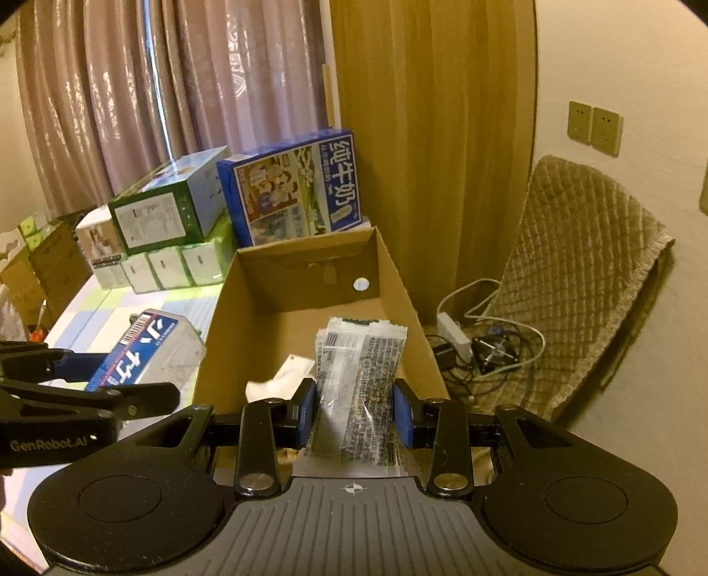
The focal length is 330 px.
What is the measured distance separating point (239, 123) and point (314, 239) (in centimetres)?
121.3

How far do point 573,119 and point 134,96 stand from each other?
5.774 feet

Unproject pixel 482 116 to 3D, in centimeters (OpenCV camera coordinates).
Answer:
(31.6, -46.4, 66.9)

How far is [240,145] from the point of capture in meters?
1.371

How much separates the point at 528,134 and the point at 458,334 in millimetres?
561

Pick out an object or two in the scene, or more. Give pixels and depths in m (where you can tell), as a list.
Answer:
- white scrap [282,381]: 0.375 m
- clear plastic packet [361,381]

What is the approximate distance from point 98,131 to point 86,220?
1.170 m

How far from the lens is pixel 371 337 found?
149 mm

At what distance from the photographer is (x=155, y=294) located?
63.4cm

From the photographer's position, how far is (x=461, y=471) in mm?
61

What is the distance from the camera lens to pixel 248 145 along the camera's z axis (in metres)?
1.361

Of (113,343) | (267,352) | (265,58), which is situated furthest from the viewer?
(265,58)

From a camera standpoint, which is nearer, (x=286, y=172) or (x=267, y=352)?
(x=267, y=352)

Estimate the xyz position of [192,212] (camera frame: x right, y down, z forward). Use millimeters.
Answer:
(-294, -175, 543)

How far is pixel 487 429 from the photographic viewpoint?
0.274ft

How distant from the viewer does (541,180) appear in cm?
63.5

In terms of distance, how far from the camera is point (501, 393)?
2.472 ft

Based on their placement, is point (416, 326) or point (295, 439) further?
point (416, 326)
